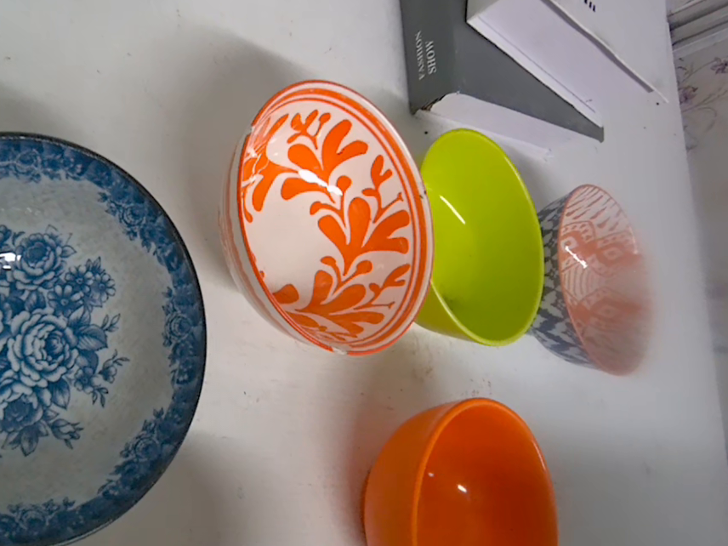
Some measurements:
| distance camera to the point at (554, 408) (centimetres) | 47 |
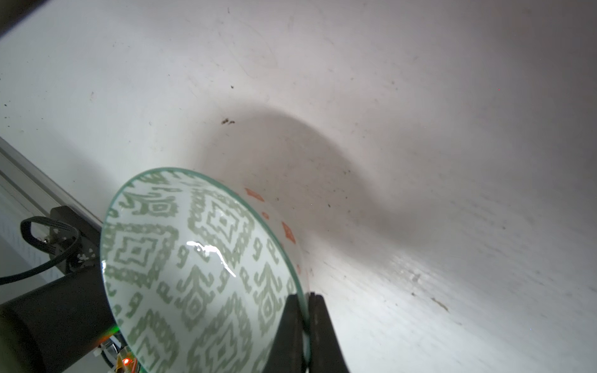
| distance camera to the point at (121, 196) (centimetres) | 11 |
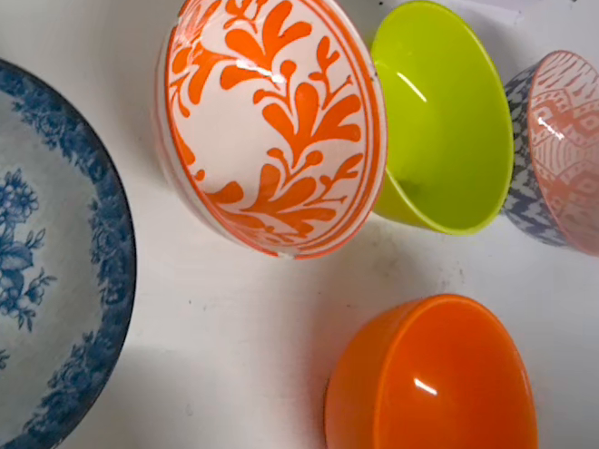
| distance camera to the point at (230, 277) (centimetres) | 29 |
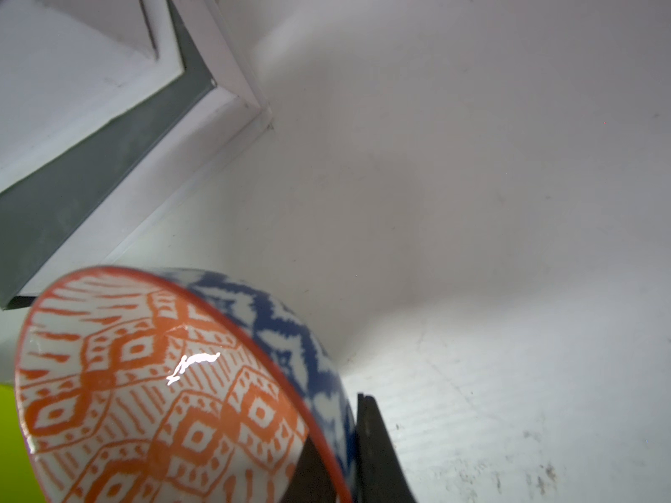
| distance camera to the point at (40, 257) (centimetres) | 14 |
